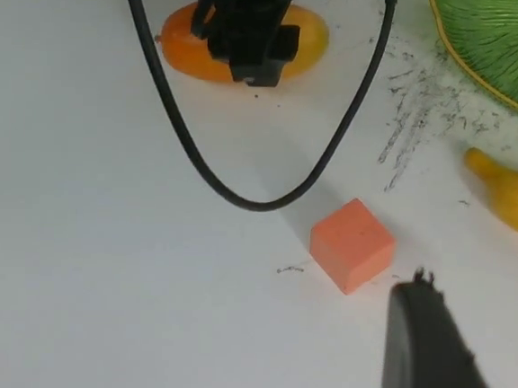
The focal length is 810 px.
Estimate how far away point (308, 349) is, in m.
0.477
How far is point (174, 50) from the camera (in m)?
0.581
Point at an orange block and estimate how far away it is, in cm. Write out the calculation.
Location: (351, 241)
Edge pixels: (326, 217), (376, 274)
Size in pixels = √((376 - 326)² + (274 - 217)²) = 76 px
Physical size ≈ 4.5 cm
Depth = focal length · physical size / size in pixels = 810 · 4.5 / 76 = 48.0 cm
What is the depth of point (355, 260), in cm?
47.0
